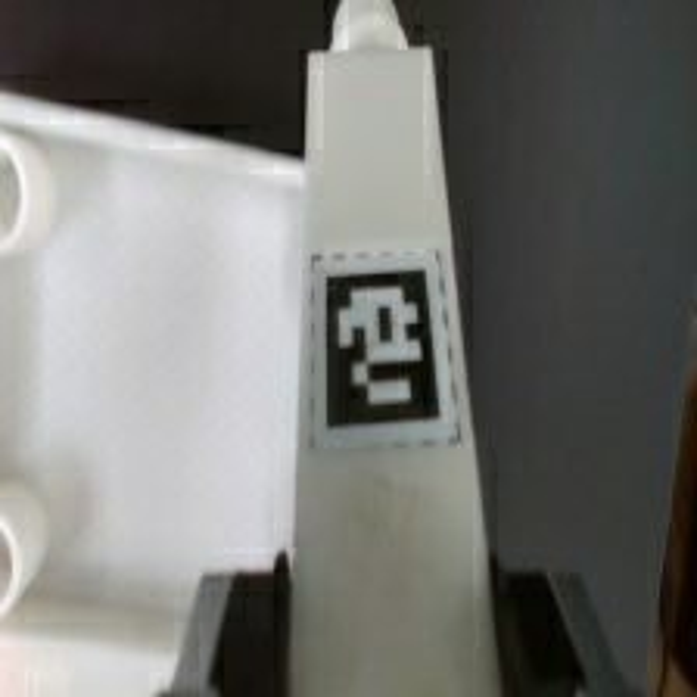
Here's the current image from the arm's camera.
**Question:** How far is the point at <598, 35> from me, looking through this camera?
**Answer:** Roughly 273mm from the viewpoint.

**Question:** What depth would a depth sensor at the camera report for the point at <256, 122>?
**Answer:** It's roughly 261mm from the lens.

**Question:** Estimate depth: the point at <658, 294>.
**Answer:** Close to 282mm.

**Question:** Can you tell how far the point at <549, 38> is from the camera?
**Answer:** About 271mm from the camera.

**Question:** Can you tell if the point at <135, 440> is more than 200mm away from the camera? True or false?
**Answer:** true

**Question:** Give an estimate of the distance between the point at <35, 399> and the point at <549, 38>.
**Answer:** 295mm

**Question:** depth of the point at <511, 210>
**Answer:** The point at <511, 210> sits about 274mm away.

